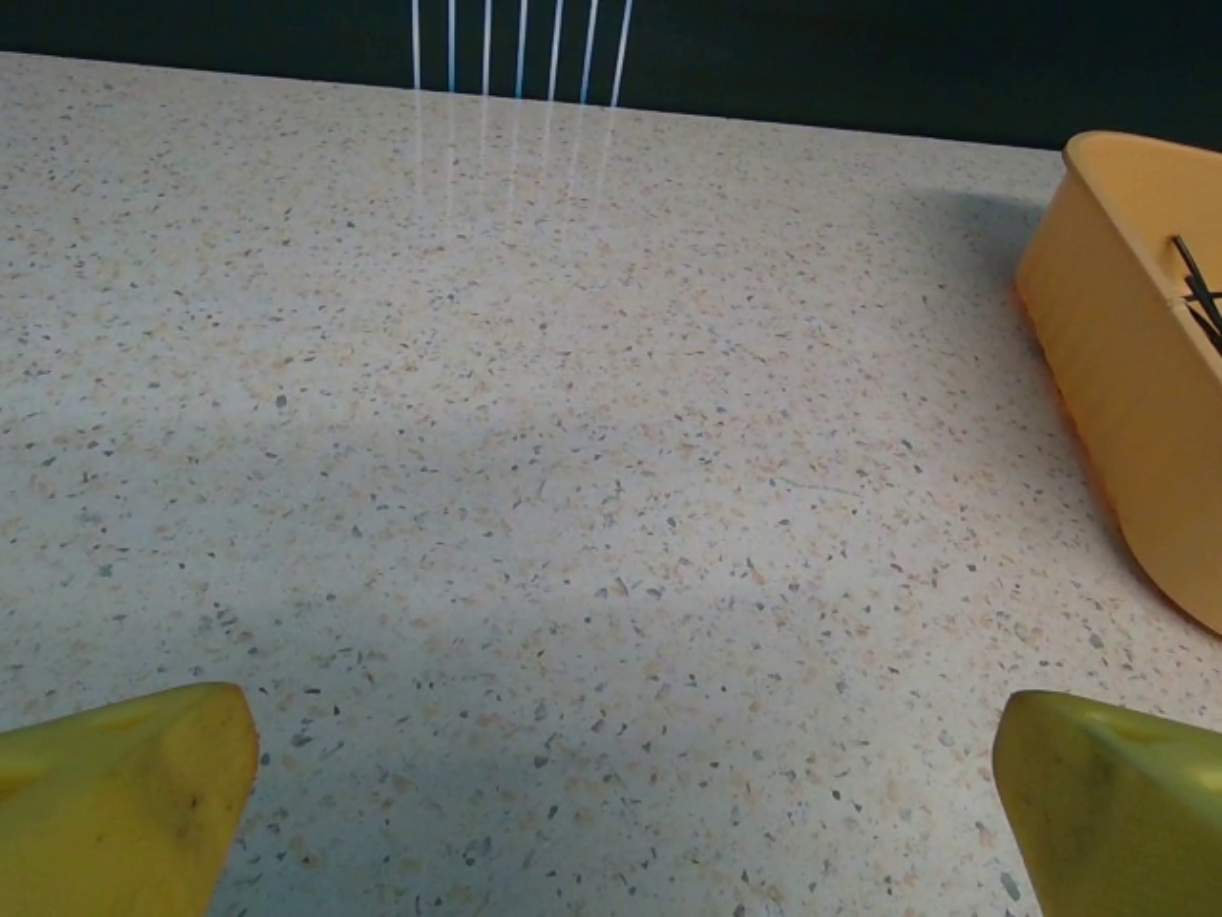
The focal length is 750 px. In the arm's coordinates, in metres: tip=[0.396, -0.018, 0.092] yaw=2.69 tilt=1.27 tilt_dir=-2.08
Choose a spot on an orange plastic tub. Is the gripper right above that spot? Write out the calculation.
Orange plastic tub: pixel (1104, 295)
Where the gripper would land: (554, 905)
Error right in the image: about 0.179 m
Error up in the image: about 0.188 m
Image right, in the arm's axes = (cos(yaw), sin(yaw)) = (cos(2.69), sin(2.69)) = (-0.900, 0.436)
Image up, in the arm's axes = (-sin(yaw), cos(yaw)) = (-0.436, -0.900)
Move = error right * image right + error up * image up = 0.179 * (-0.900, 0.436) + 0.188 * (-0.436, -0.900) = (-0.243, -0.091) m
Target = tip + move = (0.396, -0.018) + (-0.243, -0.091) = (0.153, -0.109) m
Distance to move = sqrt((-0.243)^2 + (-0.091)^2) = 0.259 m
Lined up (within 0.02 m)? 0.259 >= 0.02, so no
